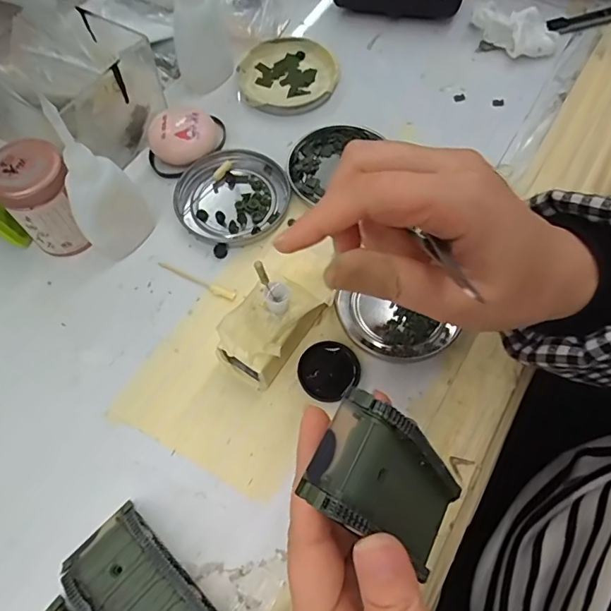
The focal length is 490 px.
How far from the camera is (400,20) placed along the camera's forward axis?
1.438 feet

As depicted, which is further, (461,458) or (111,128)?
(111,128)

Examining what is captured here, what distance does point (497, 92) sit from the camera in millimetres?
394

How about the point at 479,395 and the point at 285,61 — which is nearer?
the point at 479,395

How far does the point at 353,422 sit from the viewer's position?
17.8 centimetres

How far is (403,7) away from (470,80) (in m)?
0.101

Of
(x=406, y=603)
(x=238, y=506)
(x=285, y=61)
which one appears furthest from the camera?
(x=285, y=61)

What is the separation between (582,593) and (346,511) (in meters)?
0.154

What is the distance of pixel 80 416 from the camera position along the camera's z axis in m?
0.287

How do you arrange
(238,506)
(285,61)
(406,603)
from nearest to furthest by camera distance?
(406,603) < (238,506) < (285,61)

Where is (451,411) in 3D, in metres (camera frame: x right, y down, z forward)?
(0.084, 0.061, 0.286)

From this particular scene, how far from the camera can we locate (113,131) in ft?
1.168

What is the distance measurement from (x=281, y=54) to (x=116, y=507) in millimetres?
363

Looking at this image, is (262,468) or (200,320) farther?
(200,320)

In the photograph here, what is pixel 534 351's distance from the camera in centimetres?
25.3

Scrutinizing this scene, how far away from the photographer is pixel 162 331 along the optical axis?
31.1 centimetres

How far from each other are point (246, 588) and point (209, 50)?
0.364 m

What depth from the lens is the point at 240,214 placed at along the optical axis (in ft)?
1.142

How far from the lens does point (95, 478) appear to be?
0.274 meters

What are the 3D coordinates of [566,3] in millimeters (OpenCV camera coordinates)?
(236, -272, 447)

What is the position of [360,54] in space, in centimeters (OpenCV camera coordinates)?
(4.7, -21.5, 42.3)

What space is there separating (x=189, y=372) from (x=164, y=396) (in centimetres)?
1.9

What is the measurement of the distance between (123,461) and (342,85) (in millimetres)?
330
